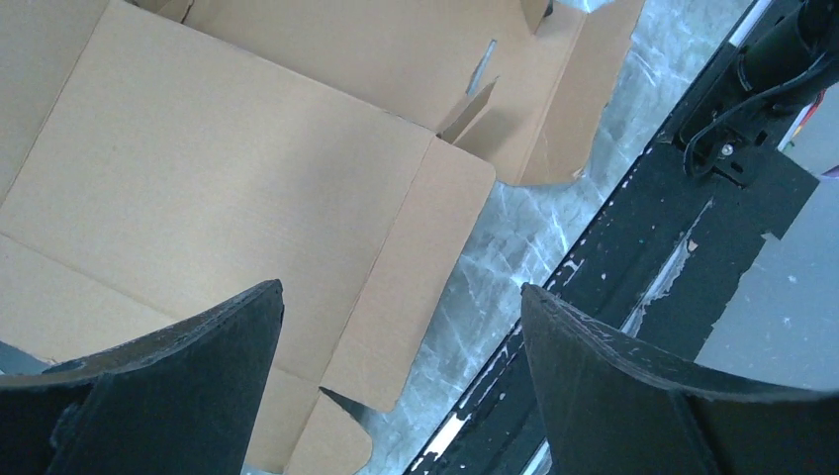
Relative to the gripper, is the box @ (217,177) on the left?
Yep
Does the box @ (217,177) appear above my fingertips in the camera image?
Yep
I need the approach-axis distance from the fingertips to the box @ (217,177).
Around 5.1 in
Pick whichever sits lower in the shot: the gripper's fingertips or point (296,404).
Point (296,404)
